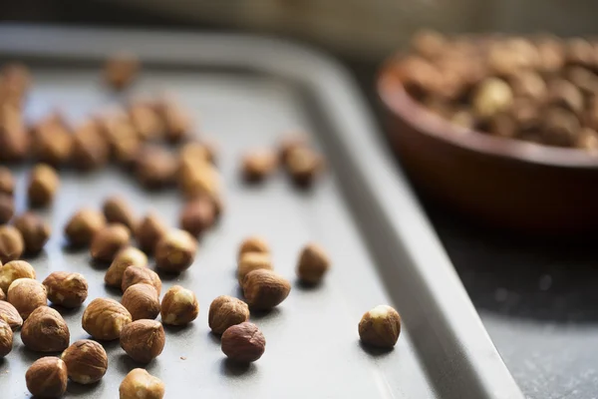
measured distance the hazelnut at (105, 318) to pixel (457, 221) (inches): 7.5
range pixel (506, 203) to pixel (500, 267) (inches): 1.1
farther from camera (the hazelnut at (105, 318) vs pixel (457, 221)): pixel (457, 221)
